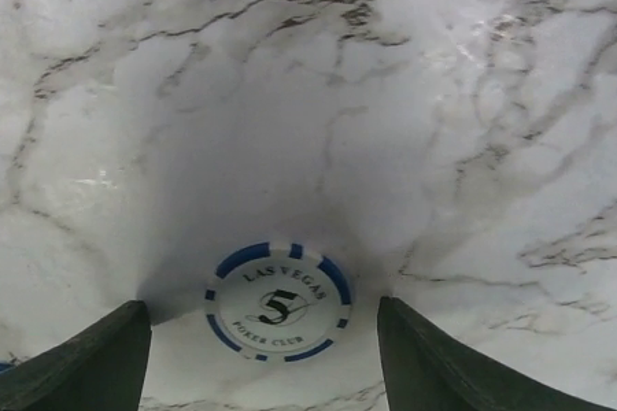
How far sideways must you move the gripper to be aligned with the blue-white chip at (279, 299)? (Unit: cm) Positive means left.
Answer:
-0.4
